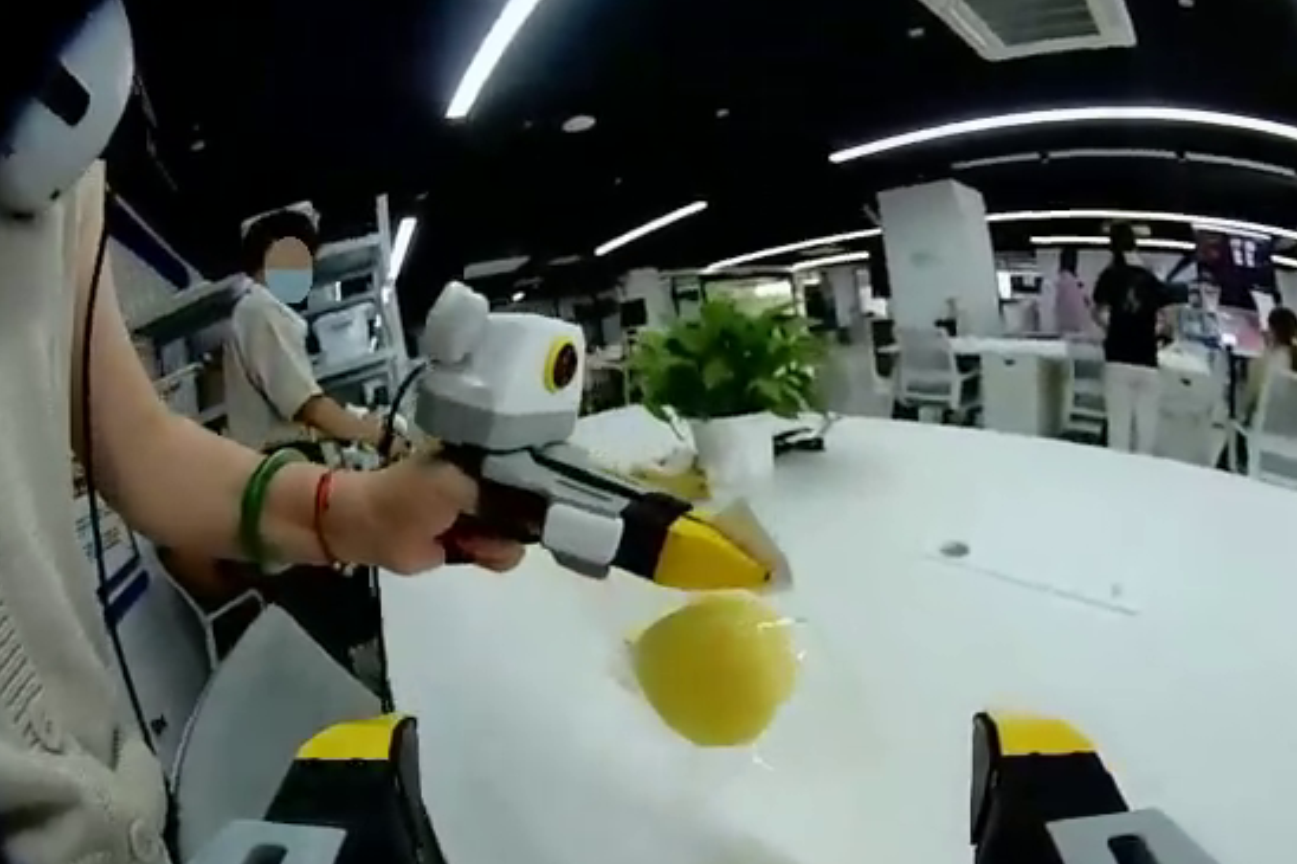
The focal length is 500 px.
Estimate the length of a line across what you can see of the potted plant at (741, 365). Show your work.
True size ~ 25.9 cm
Edge pixels: (687, 419), (791, 316)
Size in the image = sqrt((791 - 687)**2 + (419 - 316)**2) = 146 px
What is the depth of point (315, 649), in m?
0.35
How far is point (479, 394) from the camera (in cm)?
20.1
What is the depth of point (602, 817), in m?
0.29
